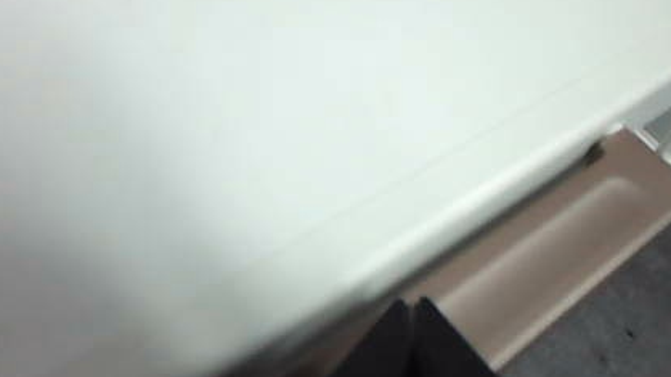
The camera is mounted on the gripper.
the tan door handle left/right of gripper: right
fingertip plane to the tan door handle (m): 0.046
